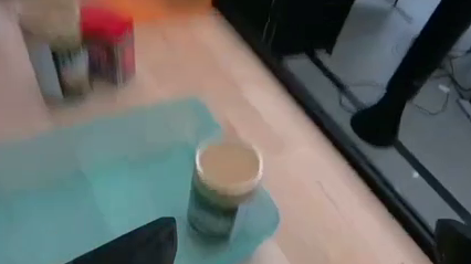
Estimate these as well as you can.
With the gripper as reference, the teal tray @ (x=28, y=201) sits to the left.
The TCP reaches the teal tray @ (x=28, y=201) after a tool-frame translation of 9.9 inches to the left, 3.8 inches down and 8.6 inches forward.
